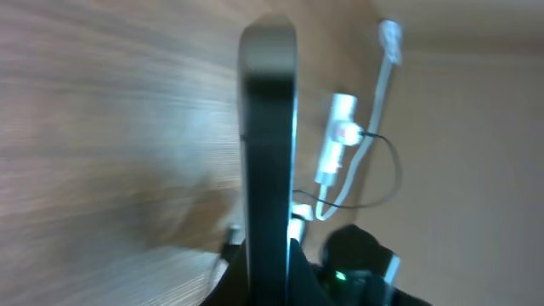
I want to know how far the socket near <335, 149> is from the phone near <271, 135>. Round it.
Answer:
57 centimeters.
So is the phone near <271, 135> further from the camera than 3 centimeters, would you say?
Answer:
Yes.
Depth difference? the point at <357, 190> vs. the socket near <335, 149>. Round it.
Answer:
31 centimeters.
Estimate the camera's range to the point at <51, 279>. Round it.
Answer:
23 centimeters.
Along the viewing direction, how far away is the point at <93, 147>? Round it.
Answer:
23 centimeters.
